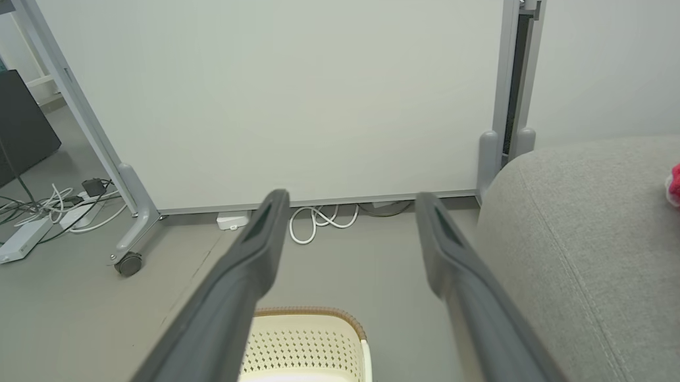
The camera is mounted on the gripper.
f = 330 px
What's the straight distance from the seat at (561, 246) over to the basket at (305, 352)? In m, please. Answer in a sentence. The straight-line distance between the seat at (561, 246) and the basket at (305, 352) is 0.437 m.
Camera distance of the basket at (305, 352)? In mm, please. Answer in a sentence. The estimated depth of the basket at (305, 352) from the camera is 559 mm.
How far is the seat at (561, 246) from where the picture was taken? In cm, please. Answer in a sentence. The depth of the seat at (561, 246) is 30.4 cm.
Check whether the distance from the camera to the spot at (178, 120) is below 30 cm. no
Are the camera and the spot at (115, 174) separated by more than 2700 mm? no
